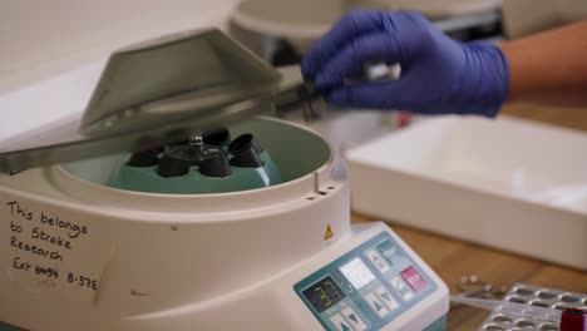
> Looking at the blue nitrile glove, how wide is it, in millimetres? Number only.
81
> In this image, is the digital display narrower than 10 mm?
No.
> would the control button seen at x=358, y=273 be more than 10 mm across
Yes.
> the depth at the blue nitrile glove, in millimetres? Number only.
1249
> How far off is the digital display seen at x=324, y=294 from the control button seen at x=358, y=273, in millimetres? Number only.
41
